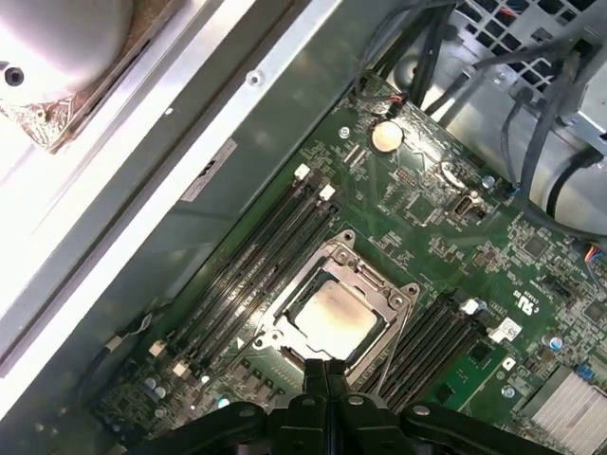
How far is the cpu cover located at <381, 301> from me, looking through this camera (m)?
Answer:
Looks like 0.245 metres.
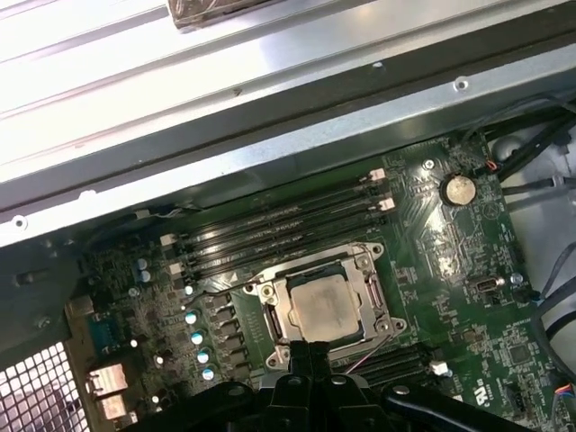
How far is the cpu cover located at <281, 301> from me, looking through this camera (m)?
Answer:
Looks like 0.247 metres.
